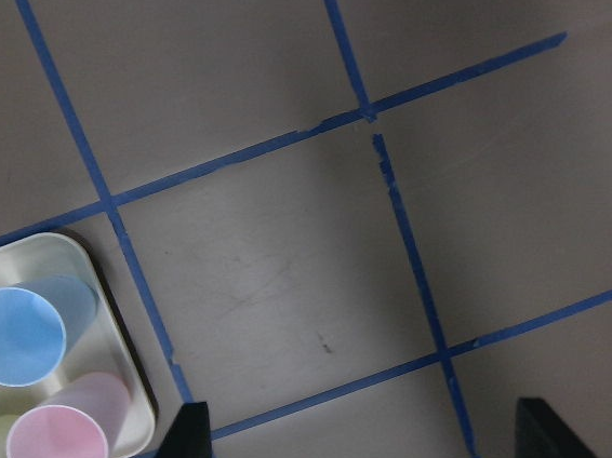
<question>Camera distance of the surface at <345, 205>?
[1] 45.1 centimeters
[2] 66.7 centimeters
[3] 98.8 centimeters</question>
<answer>1</answer>
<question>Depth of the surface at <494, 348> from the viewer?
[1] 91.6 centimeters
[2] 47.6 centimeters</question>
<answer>2</answer>
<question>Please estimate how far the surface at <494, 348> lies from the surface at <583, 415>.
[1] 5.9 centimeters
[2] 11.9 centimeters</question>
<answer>2</answer>
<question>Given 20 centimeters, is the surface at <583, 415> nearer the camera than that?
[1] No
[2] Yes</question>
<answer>1</answer>
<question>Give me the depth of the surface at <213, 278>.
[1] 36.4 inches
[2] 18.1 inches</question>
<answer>2</answer>
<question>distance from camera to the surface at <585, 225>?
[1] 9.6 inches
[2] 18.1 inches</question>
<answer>2</answer>
